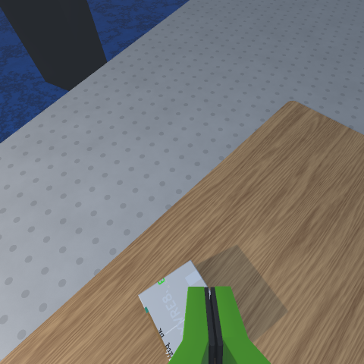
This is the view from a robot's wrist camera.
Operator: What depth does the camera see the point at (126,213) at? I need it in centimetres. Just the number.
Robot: 30.3
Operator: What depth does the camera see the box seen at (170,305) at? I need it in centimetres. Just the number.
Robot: 21.1
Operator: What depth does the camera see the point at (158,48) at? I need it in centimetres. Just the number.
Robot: 52.0
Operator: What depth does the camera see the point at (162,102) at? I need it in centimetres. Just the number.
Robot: 41.9
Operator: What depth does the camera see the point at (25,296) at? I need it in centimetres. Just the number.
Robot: 25.6
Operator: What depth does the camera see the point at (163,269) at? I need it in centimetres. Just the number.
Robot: 26.1
